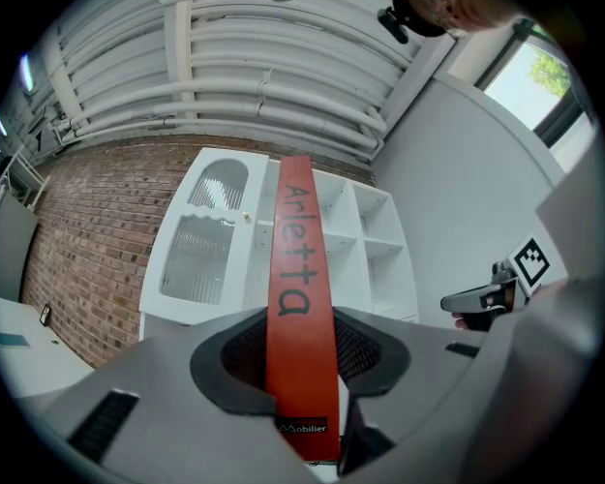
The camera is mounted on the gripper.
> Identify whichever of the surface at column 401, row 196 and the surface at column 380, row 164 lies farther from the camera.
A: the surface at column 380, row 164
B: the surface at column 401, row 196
A
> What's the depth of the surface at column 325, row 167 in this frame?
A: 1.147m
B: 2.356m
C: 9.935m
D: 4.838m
A
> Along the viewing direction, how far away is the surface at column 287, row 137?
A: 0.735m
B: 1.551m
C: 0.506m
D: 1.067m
D
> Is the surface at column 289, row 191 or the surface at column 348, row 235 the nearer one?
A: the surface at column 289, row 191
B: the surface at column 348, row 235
A
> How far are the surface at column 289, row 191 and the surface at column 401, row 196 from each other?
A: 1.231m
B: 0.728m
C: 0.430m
A
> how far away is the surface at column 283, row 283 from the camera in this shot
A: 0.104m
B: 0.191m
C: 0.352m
A
